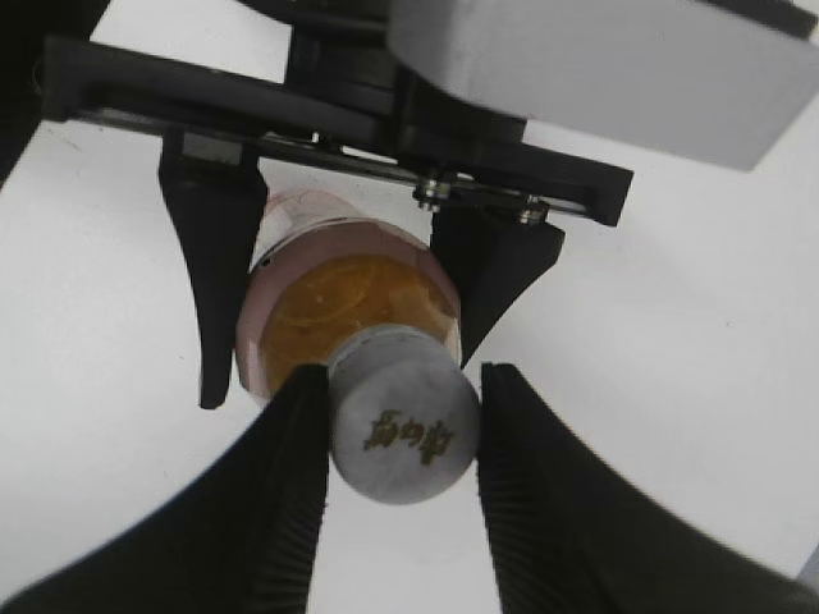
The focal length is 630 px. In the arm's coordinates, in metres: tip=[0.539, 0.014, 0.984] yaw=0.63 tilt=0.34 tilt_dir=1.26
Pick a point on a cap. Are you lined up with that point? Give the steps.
Cap: pixel (406, 434)
Spot straight below the gripper: (406, 415)
Error right in the picture: about -0.002 m
Error up in the picture: about 0.000 m
Picture right, in the arm's axes = (cos(yaw), sin(yaw)) = (cos(0.63), sin(0.63)) = (0.808, 0.589)
Picture up, in the arm's axes = (-sin(yaw), cos(yaw)) = (-0.589, 0.808)
Move = error right * picture right + error up * picture up = -0.002 * (0.808, 0.589) + 0.000 * (-0.589, 0.808) = (-0.002, -0.001) m
New position = tip + move = (0.539, 0.014) + (-0.002, -0.001) = (0.537, 0.013) m
Distance to move = sqrt((-0.002)^2 + (-0.001)^2) = 0.002 m
Lined up (within 0.02 m)? 0.002 < 0.02, so yes
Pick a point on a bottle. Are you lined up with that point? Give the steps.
Bottle: pixel (335, 306)
Spot straight below the gripper: (406, 415)
Error right in the picture: about -0.007 m
Error up in the picture: about 0.014 m
Picture right, in the arm's axes = (cos(yaw), sin(yaw)) = (cos(0.63), sin(0.63)) = (0.808, 0.589)
Picture up, in the arm's axes = (-sin(yaw), cos(yaw)) = (-0.589, 0.808)
Move = error right * picture right + error up * picture up = -0.007 * (0.808, 0.589) + 0.014 * (-0.589, 0.808) = (-0.014, 0.007) m
New position = tip + move = (0.539, 0.014) + (-0.014, 0.007) = (0.525, 0.021) m
Distance to move = sqrt((-0.014)^2 + 0.007^2) = 0.016 m
Lined up (within 0.02 m)? 0.016 < 0.02, so yes
